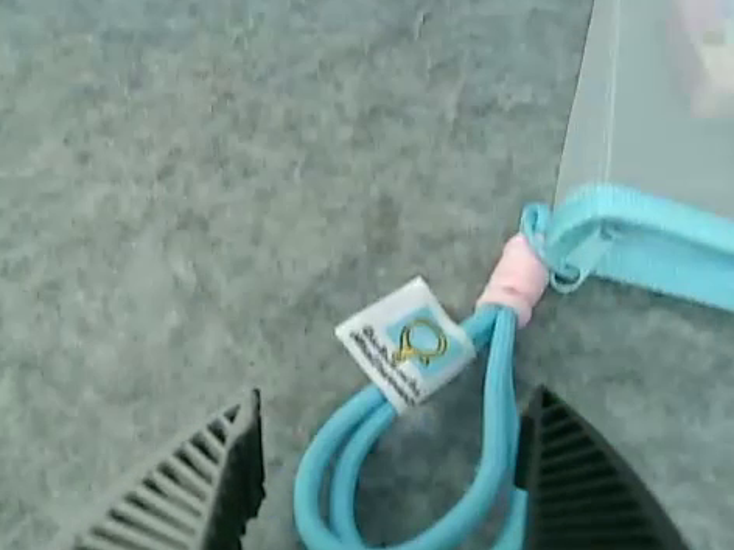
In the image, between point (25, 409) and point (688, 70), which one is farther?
point (688, 70)

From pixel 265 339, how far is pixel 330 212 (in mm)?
44

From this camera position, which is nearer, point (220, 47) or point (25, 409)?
point (25, 409)

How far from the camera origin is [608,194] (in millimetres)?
185

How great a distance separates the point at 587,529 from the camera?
9.1 centimetres

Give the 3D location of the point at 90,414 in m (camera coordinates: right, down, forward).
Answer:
(-0.068, 0.034, 0.171)

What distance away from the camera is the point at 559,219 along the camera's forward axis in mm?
191

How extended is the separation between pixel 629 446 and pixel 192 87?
0.17 m

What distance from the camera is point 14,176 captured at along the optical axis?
20.6cm

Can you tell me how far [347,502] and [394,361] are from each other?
3.4 centimetres

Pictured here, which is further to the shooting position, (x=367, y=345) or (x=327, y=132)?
(x=327, y=132)

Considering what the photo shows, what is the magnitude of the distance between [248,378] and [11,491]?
0.199ft

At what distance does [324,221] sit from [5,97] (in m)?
0.11

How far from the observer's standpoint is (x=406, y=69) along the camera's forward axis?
23.3 centimetres

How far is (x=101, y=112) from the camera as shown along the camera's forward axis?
0.723ft

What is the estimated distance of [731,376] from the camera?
0.18 meters

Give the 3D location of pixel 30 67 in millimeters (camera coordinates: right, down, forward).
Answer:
(-111, -68, 230)

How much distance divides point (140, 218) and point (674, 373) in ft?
0.49

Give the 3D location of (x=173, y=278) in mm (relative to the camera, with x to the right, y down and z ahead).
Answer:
(-53, 1, 190)

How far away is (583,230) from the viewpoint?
186 millimetres

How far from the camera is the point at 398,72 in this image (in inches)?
9.16
